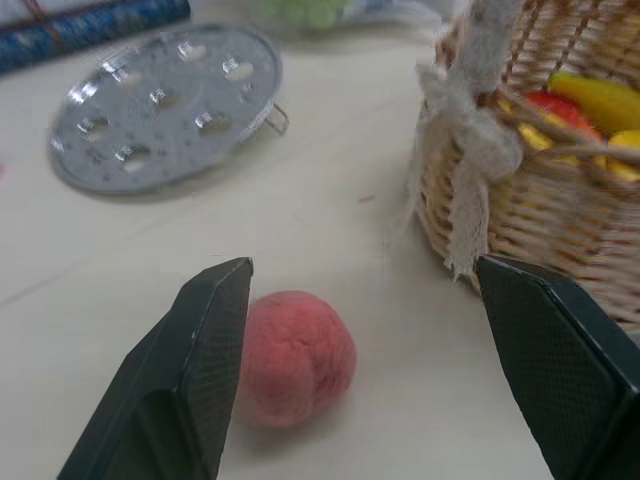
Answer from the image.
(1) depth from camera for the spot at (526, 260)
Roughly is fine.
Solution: I'd estimate 184mm.
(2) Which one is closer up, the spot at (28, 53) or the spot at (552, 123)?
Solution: Should be the spot at (552, 123).
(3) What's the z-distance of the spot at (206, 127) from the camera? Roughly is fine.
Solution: I'd say 320mm.
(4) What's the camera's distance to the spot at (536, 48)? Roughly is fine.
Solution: It's 291mm away.
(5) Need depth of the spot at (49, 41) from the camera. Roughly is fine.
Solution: Maybe 405mm.
